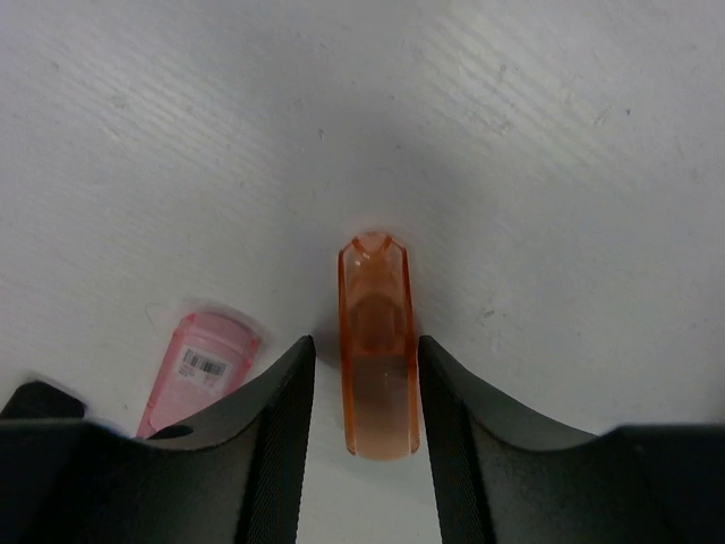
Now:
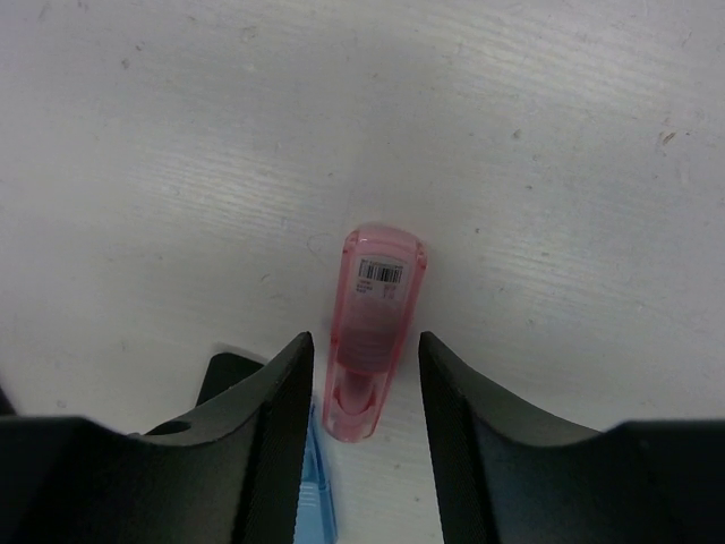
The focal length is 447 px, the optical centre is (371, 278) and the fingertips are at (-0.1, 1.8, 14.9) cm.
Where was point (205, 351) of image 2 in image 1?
[13, 375]
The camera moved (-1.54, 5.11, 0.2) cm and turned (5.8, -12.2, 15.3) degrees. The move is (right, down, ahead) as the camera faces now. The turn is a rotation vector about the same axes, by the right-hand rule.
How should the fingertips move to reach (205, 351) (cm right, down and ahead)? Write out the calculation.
Match in image 1: (13, 375)
Lens distortion: small
Without the rotation = (13, 375) rotated by (-5.8, 12.2, -15.3) degrees = (177, 480)
Disparity in y = 480 - 351 = 129 px
Pixels from centre = 480 - 278 = 202 px
Depth = (focal length * move down - pixels from centre * move ahead) / disparity = (447 * 5.11 - 202 * 0.2) / 129 = (2284.17 - 40.4) / 129 = 2243.77 / 129 = 17.4 cm
Right of the camera = (x - centre x) * depth / focal length = (205 - 371) * 17.4 / 447 = -6.5 cm
Down from the camera = (y - centre y) * depth / focal length = (351 - 278) * 17.4 / 447 = 2.8 cm
Offset = (right, down, depth) - fingertips = (-6.5, 2.8, 17.4) - (-0.1, 1.8, 14.9) = (-6.4, 1.0, 2.5) cm
Between the fingers? no
